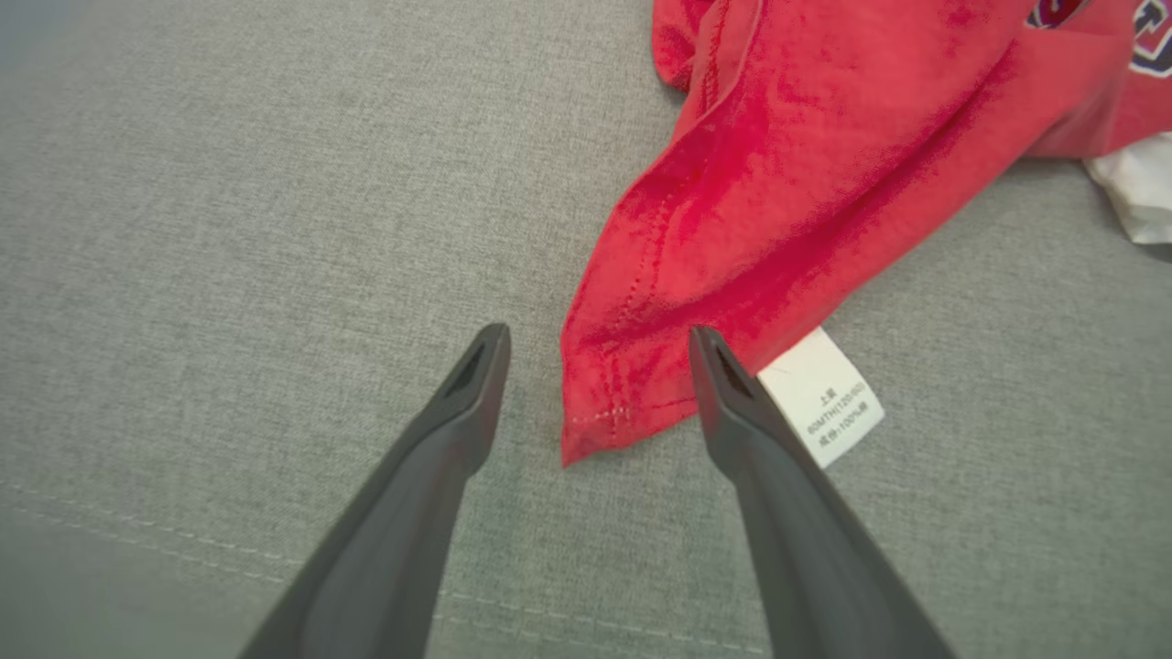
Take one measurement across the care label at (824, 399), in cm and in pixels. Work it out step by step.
True size ≈ 3.2 cm
Endpoints: (787, 351), (857, 442)
Apparent size = √((857 - 787)² + (442 - 351)²) = 115 px
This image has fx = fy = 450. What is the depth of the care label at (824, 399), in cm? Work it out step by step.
Distance = focal length × true size / apparent size = 450 × 3.2 / 115 = 12.5 cm
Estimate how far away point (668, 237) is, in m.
0.12
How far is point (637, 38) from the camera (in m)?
0.19
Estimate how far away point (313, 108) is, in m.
0.16
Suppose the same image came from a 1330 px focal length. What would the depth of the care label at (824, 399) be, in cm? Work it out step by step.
Distance = focal length × true size / apparent size = 1330 × 3.2 / 115 = 37.0 cm
